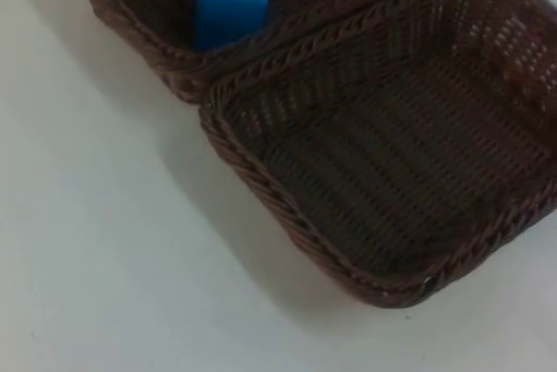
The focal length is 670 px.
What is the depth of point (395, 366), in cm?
41.6
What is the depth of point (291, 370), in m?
0.409
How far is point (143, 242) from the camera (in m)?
0.445
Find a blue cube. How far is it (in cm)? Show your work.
Pixel: (233, 3)
Endpoints: (196, 14), (265, 14)
Apparent span = 265 - 196 = 69 px
Real span ≈ 4.9 cm
Distance from the camera = focal length * real span / apparent span = 670 * 4.9 / 69 = 47.6 cm
